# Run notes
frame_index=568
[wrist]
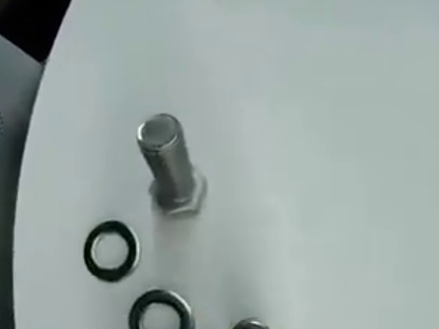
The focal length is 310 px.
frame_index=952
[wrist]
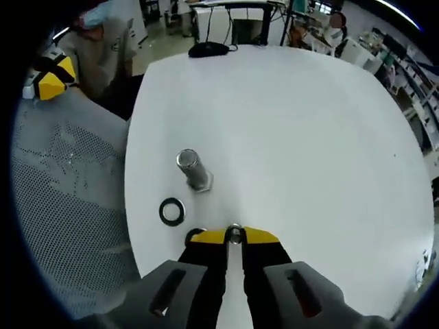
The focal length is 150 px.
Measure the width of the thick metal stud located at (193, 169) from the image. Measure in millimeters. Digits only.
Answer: 19
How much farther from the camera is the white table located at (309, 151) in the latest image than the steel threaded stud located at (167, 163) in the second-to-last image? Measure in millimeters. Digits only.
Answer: 67
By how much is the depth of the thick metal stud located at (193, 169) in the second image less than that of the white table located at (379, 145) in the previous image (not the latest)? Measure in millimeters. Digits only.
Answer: 82
